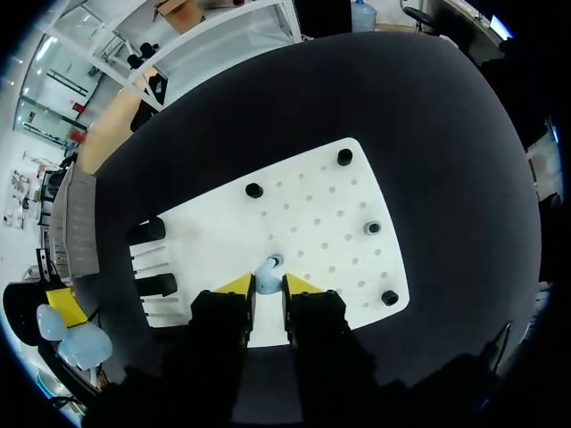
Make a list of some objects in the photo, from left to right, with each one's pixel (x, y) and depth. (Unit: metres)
1. black plastic part: [154, 229], 0.161 m
2. black plastic part: [164, 284], 0.144 m
3. black plastic part: [252, 190], 0.155 m
4. white perforated board: [324, 209], 0.149 m
5. black plastic part: [344, 158], 0.142 m
6. black plastic part: [389, 298], 0.116 m

